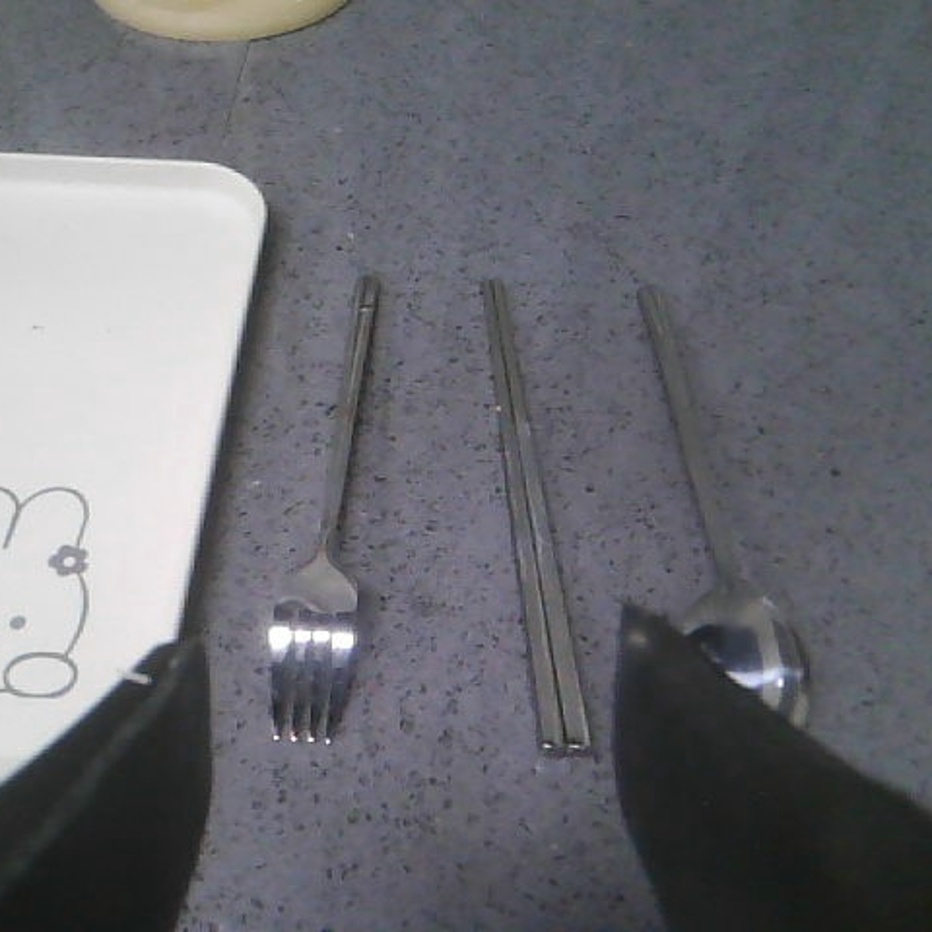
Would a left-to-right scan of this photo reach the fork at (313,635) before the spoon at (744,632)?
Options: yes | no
yes

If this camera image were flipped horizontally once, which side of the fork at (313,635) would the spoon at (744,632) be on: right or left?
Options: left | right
left

